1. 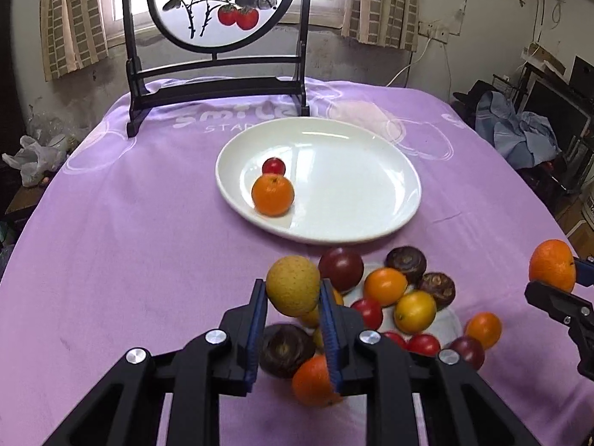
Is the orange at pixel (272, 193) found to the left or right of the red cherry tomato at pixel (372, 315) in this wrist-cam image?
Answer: left
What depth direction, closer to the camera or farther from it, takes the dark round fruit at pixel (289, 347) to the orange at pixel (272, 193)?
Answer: farther
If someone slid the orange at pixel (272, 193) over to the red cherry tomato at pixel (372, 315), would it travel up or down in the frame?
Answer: down
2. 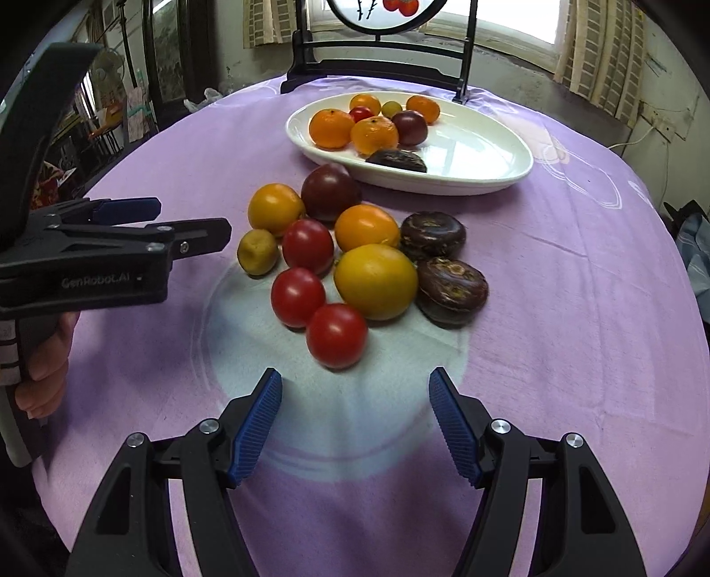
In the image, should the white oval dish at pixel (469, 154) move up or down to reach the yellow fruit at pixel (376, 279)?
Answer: down
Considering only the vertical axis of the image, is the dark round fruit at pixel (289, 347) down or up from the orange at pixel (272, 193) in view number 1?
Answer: down
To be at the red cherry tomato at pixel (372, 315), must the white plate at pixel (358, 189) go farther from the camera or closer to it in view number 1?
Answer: closer
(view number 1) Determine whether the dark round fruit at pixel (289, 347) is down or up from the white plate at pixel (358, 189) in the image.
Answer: down
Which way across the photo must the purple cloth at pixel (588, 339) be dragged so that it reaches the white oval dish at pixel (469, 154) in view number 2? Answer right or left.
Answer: left
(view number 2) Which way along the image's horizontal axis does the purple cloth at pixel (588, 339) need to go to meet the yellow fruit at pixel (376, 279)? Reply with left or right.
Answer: left
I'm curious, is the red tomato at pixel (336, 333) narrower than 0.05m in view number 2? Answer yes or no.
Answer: yes
